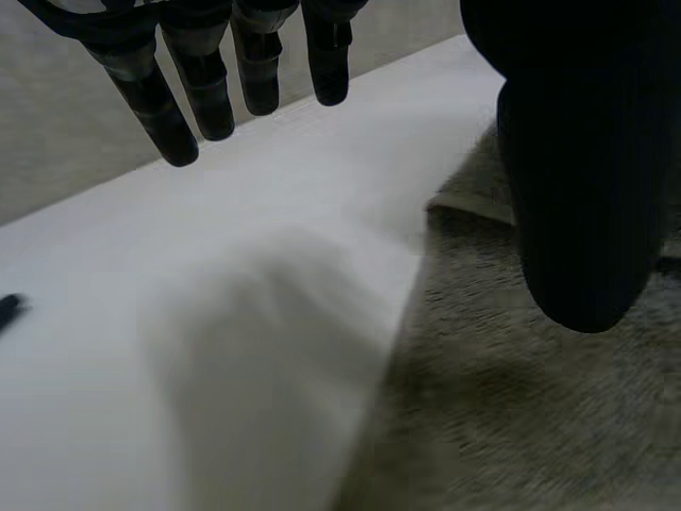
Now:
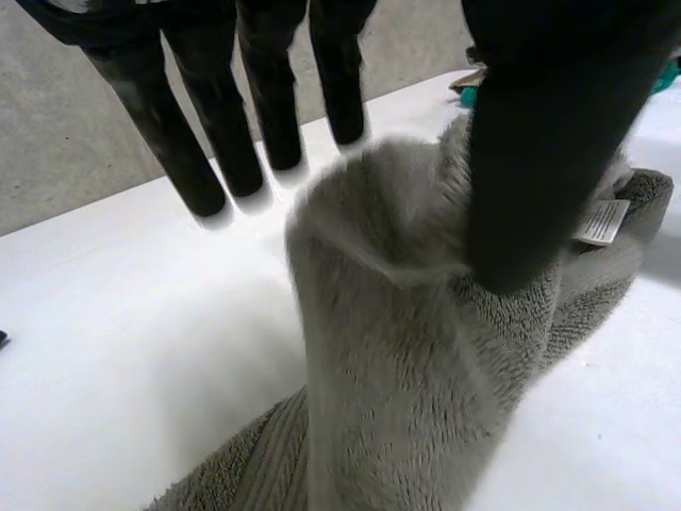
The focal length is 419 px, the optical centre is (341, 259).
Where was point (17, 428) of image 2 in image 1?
[46, 395]
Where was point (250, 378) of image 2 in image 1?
[343, 307]
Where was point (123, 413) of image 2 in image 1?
[183, 364]
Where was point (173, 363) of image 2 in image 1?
[236, 305]
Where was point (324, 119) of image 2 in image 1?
hidden
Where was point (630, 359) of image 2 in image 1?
out of view
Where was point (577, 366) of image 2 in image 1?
out of view
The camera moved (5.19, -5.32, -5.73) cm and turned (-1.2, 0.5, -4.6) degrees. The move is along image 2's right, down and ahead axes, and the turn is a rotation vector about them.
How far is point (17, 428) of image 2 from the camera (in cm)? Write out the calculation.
Same point in image 1: (46, 395)
Lens distortion: small
Corrected for the turn = (46, 395) rotated by (1.2, -0.5, 4.6) degrees = (33, 362)
Shift in y = 362 - 428 = -66 px
Pixels from centre = 362 - 259 = 103 px
Depth = (focal length * move down - pixels from centre * move ahead) / shift = (419 * (-5.32) - 103 * (-5.73)) / (-66) = (-2229.08 - (-590.19)) / (-66) = -1638.89 / (-66) = 24.8 cm
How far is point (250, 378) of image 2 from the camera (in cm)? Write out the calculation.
Same point in image 1: (343, 307)
Lens distortion: small
Corrected for the turn = (343, 307) rotated by (1.2, -0.5, 4.6) degrees = (336, 298)
Shift in x = 336 - 250 = 86 px
Pixels from centre = 336 - 341 = -5 px
Depth = (focal length * move right - pixels from centre * move ahead) / shift = (419 * 5.19 - (-5) * (-5.73)) / 86 = (2174.61 - 28.65) / 86 = 2145.96 / 86 = 25.0 cm
